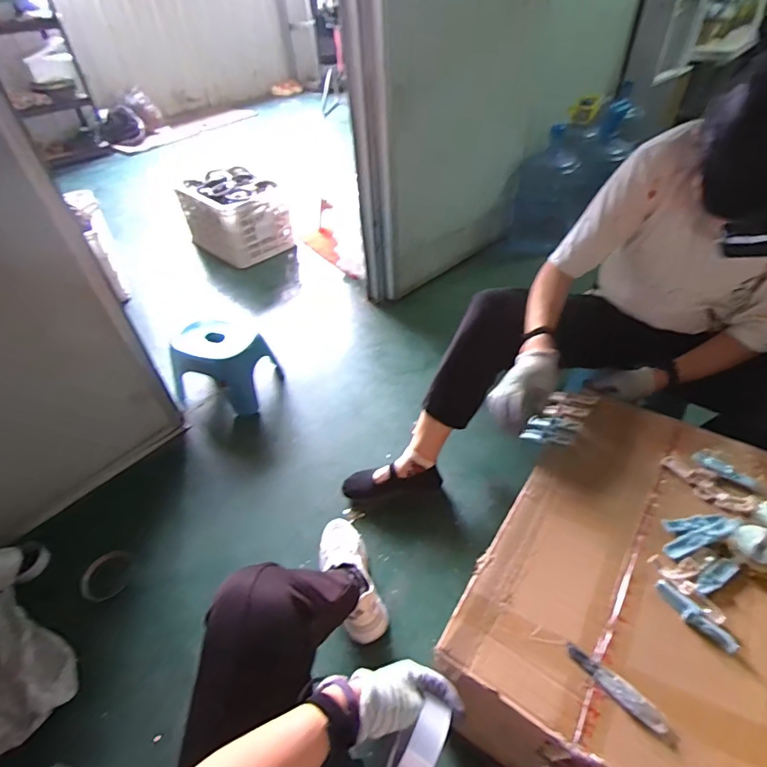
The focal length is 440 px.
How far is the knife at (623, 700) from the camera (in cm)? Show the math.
Edges: (567, 644), (676, 741)
True span across the line of sight ≈ 17.7 cm
Apparent span = √((676 − 567)² + (741 − 644)²) = 146 px
Distance = focal length × true span ÷ apparent span = 440 × 17.7 ÷ 146 = 53.3 cm
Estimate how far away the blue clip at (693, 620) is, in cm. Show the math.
Edges: (655, 586), (739, 649)
True span across the line of sight ≈ 13.8 cm
Apparent span = √((739 − 655)² + (649 − 586)²) = 105 px
Distance = focal length × true span ÷ apparent span = 440 × 13.8 ÷ 105 = 57.8 cm
